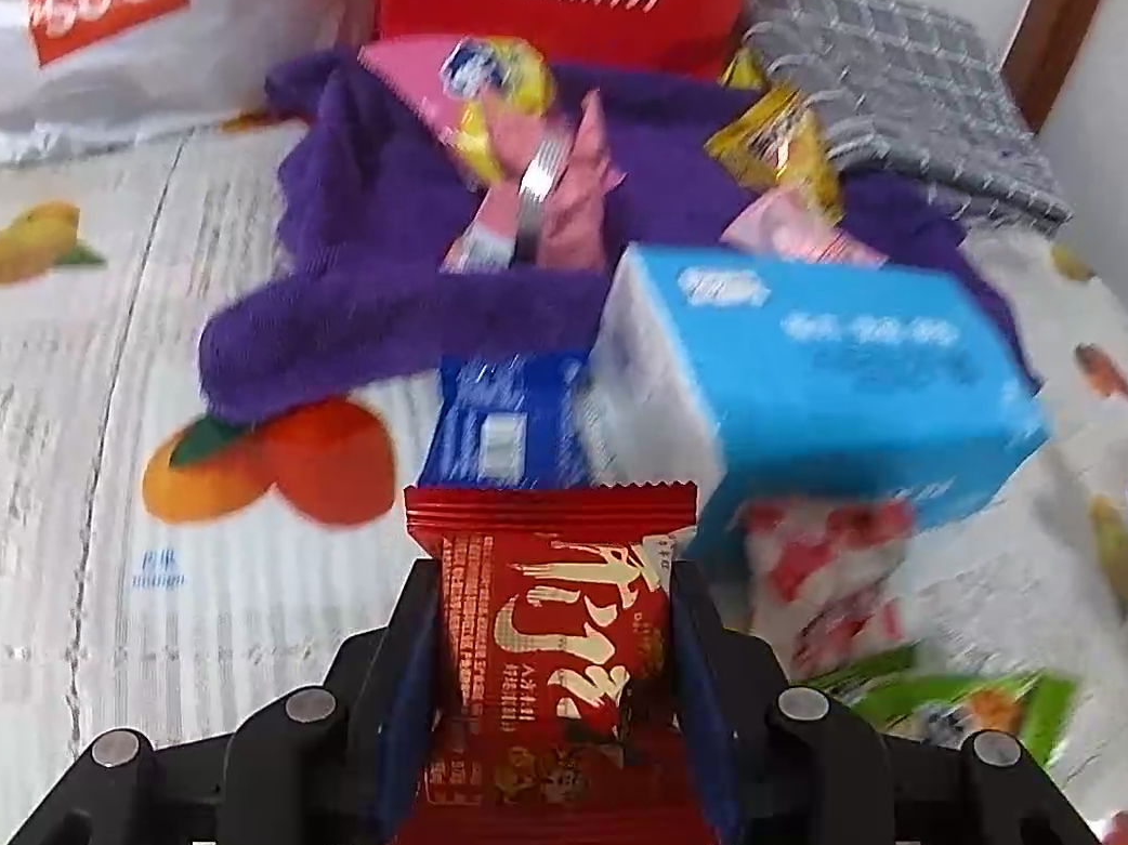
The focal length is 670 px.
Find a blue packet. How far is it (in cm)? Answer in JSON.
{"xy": [508, 417], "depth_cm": 20.5}
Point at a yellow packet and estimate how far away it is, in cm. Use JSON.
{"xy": [772, 144], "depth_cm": 32.5}
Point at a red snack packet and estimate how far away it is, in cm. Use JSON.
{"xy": [555, 764], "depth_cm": 9.5}
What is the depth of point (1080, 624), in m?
0.206
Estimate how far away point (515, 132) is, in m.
0.225
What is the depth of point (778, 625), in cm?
16.4
